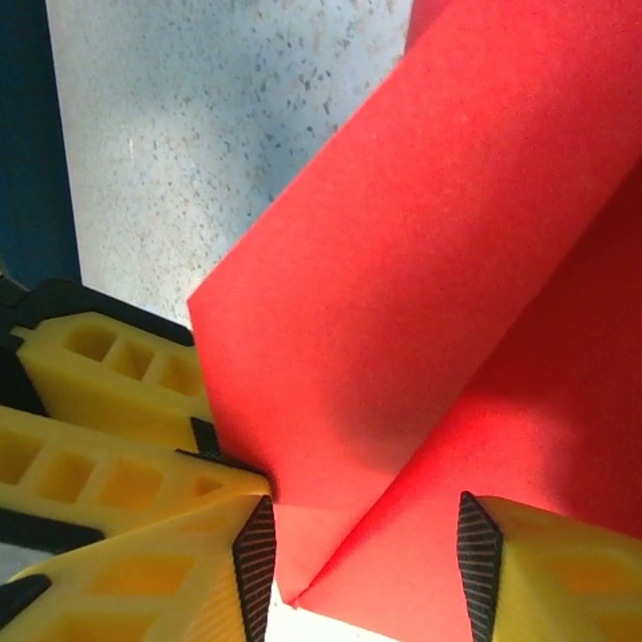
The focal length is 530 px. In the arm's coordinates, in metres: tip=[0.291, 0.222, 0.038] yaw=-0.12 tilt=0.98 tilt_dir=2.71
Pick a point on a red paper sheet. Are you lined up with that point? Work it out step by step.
Red paper sheet: at (626, 411)
Where the gripper would land if lowered straight down: (457, 484)
Offset right in the picture: about 0.028 m
Offset up in the picture: about 0.024 m
Picture right, in the arm's axes = (cos(yaw), sin(yaw)) = (cos(-0.12), sin(-0.12)) = (0.993, -0.120)
Picture up, in the arm's axes = (-sin(yaw), cos(yaw)) = (0.120, 0.993)
Move = offset right * picture right + offset up * picture up = 0.028 * (0.993, -0.120) + 0.024 * (0.120, 0.993) = (0.031, 0.020) m
Target = tip + move = (0.291, 0.222) + (0.031, 0.020) = (0.322, 0.242) m
Distance to move = sqrt(0.031^2 + 0.020^2) = 0.037 m
Lined up (within 0.02 m)? 0.037 >= 0.02, so no
